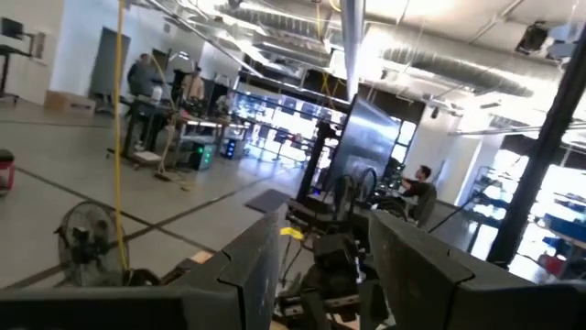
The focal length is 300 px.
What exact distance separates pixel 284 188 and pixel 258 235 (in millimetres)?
5558

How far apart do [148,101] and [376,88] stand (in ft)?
12.688

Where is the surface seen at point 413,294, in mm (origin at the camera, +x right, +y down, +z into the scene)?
(30, 32, 75)

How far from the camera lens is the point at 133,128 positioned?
455.8cm

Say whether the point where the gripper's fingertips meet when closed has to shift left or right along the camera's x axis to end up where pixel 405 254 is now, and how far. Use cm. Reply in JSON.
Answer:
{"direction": "right", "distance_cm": 1.9}

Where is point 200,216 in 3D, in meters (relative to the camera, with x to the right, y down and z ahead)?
(-1.099, 0.565, 3.448)

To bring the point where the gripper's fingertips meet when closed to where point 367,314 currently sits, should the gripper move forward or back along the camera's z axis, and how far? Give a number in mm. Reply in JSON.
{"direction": "forward", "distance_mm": 270}

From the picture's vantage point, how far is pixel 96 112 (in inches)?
241.26

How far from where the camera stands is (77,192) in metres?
3.018

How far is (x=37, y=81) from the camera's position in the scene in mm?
5298

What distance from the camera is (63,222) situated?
1.703m

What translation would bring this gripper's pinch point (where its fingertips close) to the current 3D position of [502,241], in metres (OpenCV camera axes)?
(0.451, 0.144, 0.545)

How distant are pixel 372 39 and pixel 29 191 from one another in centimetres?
421.9

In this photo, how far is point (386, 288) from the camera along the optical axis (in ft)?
0.297

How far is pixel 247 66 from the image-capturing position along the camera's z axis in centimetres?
569.9

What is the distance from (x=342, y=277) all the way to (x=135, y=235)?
268.6cm

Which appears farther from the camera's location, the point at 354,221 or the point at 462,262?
the point at 354,221

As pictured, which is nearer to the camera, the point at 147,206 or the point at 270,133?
the point at 147,206

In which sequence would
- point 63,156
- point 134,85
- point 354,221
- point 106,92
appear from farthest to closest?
point 106,92 → point 134,85 → point 63,156 → point 354,221

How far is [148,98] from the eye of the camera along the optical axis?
439.3 centimetres

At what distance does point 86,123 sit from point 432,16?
19.895ft

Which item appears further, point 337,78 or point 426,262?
point 337,78

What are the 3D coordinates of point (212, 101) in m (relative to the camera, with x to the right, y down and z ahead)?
(-1.529, -1.238, 5.486)

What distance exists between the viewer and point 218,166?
5881mm

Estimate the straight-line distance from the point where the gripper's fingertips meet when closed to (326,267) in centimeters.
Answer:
34.5

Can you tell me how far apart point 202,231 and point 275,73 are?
3735 millimetres

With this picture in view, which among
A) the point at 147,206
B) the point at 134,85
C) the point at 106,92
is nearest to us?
the point at 147,206
